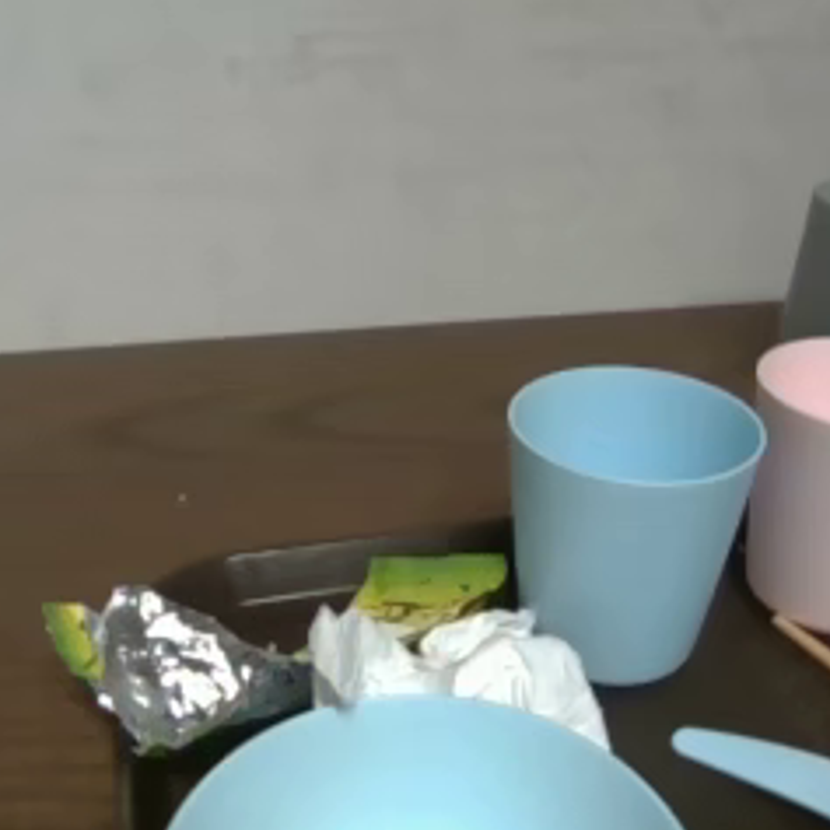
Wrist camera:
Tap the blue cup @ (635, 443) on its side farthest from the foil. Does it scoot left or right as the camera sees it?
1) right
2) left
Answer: 2
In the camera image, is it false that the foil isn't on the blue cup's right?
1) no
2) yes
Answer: 1
